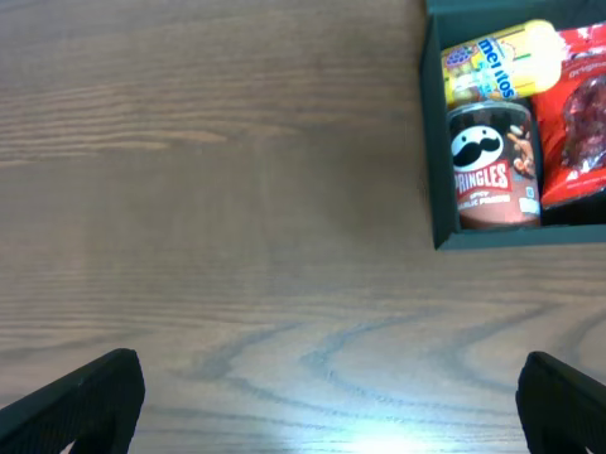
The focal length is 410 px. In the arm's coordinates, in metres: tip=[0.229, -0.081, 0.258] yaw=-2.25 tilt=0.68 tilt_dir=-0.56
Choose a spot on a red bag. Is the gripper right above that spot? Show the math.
Red bag: at (599, 155)
Going straight down, the gripper lands at: (352, 333)
Gap right in the picture: about 0.195 m
Gap up in the picture: about 0.139 m
Picture right, in the arm's axes = (cos(yaw), sin(yaw)) = (cos(-2.25), sin(-2.25)) = (-0.628, -0.778)
Picture up, in the arm's axes = (-sin(yaw), cos(yaw)) = (0.778, -0.628)
Move = gap right * picture right + gap up * picture up = 0.195 * (-0.628, -0.778) + 0.139 * (0.778, -0.628) = (-0.014, -0.239) m
New position = tip + move = (0.229, -0.081) + (-0.014, -0.239) = (0.215, -0.320) m
Distance to move = sqrt((-0.014)^2 + (-0.239)^2) = 0.239 m
Lined up (within 0.02 m)? 0.239 >= 0.02, so no
